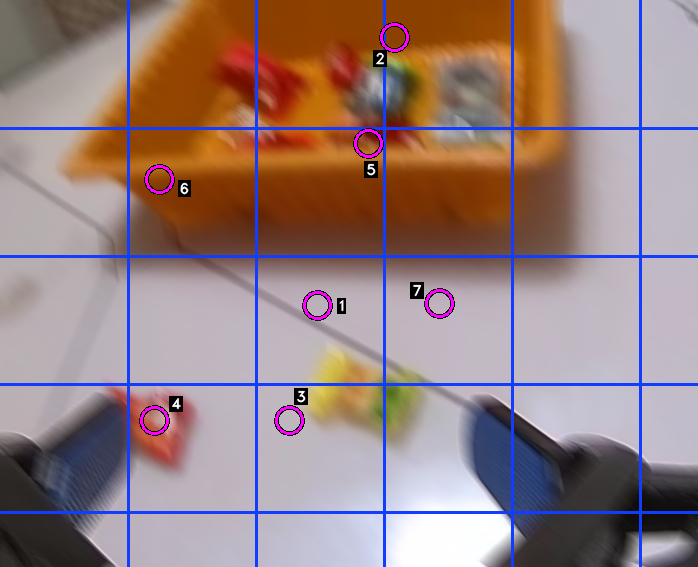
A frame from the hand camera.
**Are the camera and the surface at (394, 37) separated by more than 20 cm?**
yes

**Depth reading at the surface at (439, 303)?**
32.2 cm

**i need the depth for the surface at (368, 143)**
37.9 cm

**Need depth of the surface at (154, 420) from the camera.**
30.2 cm

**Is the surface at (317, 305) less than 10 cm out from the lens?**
no

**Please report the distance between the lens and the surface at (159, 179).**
36.1 cm

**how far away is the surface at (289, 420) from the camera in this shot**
30.4 cm

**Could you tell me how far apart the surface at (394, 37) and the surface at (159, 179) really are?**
20.4 cm

